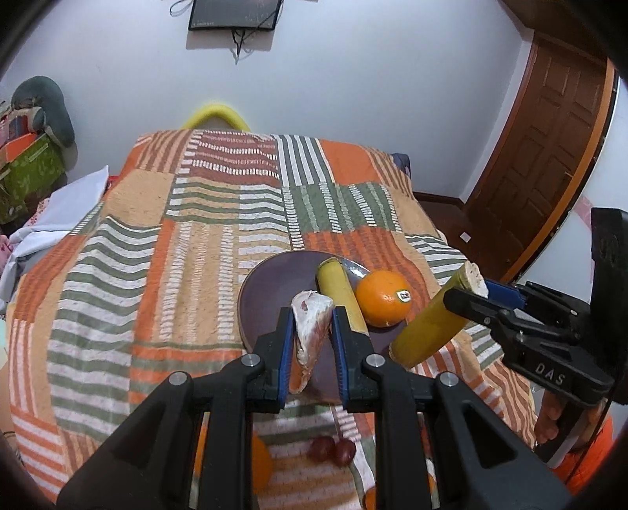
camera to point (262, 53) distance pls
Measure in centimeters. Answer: 83.1 centimeters.
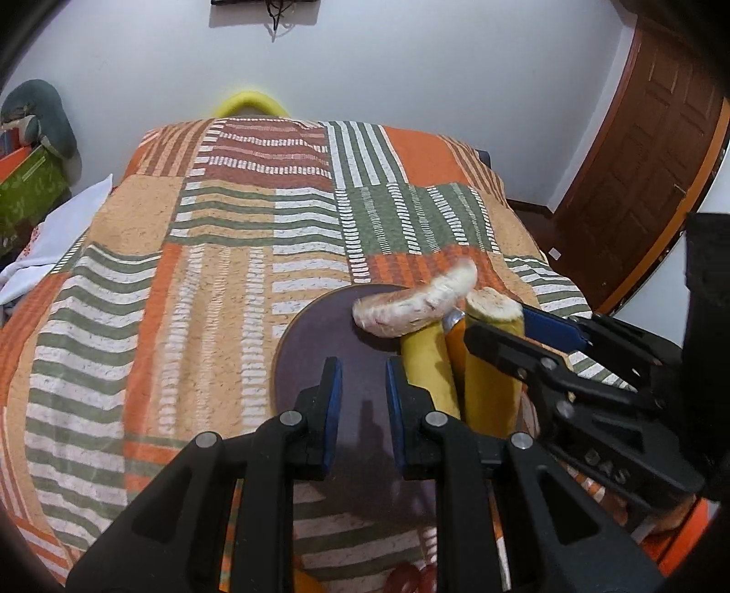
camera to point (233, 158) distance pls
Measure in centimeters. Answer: 31.1 centimeters.
